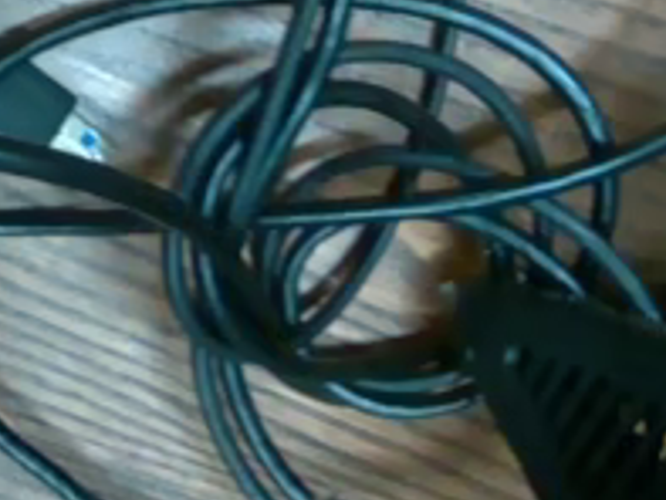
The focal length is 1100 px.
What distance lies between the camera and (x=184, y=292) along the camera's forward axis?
0.697 ft

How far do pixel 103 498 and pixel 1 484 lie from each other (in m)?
0.021

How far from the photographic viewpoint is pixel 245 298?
21.0cm

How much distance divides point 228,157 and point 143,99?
0.81 inches

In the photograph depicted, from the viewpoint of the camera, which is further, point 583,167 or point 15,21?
point 583,167

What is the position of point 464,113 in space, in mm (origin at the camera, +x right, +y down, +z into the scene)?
(26, -29, 235)

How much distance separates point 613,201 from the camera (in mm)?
244

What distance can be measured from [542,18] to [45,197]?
0.110 meters

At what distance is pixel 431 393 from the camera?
0.776 feet

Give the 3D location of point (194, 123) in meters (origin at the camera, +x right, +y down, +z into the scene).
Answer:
(-0.028, -0.025, 0.215)

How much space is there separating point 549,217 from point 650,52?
0.052m

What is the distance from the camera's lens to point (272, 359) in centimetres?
21.6

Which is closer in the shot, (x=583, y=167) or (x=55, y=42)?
(x=55, y=42)

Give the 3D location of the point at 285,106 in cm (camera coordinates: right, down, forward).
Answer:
(-0.9, -2.7, 20.4)

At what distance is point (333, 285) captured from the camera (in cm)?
23.0

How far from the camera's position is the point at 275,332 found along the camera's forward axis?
21.5 cm

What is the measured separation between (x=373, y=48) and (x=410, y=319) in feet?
0.191

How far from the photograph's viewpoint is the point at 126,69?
209mm

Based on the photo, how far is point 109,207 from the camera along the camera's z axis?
21.1 centimetres
